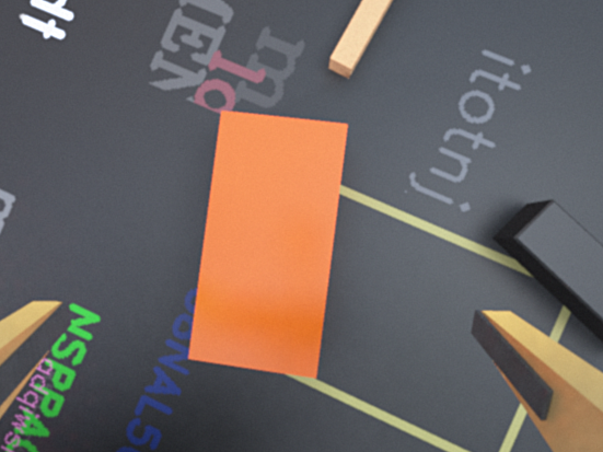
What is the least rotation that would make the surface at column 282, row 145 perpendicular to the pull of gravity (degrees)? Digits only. 0
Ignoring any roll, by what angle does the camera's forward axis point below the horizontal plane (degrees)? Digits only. 88
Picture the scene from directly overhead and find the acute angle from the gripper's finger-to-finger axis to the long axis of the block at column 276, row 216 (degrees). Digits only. 84
